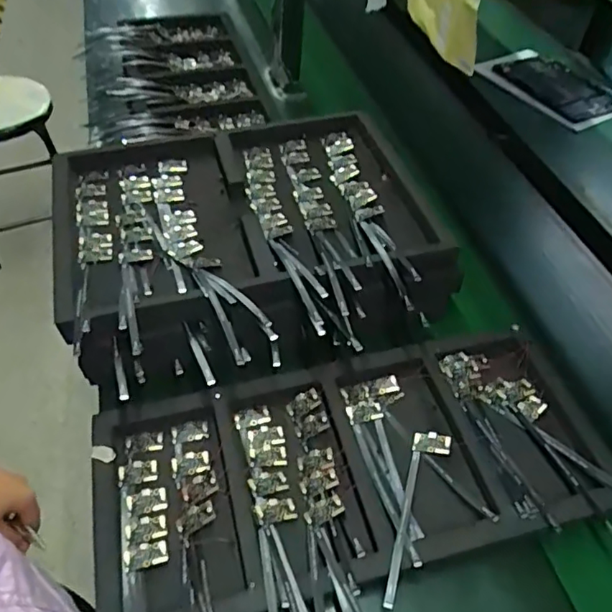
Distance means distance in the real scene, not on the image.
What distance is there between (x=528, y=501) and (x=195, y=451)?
32.4 cm

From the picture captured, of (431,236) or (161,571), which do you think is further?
(431,236)

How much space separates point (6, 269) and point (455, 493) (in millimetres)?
1598

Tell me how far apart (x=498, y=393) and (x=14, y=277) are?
1533 millimetres

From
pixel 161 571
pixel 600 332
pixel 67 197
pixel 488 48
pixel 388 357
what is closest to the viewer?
pixel 161 571

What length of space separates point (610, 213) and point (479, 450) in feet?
1.954

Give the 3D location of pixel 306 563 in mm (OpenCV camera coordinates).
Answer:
(0, 223, 492)

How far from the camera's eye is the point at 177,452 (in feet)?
1.877

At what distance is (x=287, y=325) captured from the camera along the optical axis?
0.627 m

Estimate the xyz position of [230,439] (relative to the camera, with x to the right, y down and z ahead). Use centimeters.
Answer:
(-7.7, 13.7, 57.8)

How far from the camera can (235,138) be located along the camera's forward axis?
2.600 ft

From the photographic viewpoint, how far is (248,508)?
0.528m

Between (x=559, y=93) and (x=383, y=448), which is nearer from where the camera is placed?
(x=383, y=448)

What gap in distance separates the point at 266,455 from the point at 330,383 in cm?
10.2

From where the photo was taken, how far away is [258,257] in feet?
2.065

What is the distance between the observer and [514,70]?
1.371 meters

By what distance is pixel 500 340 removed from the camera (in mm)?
666

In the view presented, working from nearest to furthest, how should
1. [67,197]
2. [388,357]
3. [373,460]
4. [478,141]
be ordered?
[373,460], [388,357], [67,197], [478,141]

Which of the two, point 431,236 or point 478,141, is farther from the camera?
point 478,141

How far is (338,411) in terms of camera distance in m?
0.599

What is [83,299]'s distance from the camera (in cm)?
57.6

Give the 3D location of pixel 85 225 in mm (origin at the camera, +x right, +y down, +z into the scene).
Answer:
(-262, -95, 672)

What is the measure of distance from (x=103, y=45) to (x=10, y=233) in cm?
86.2
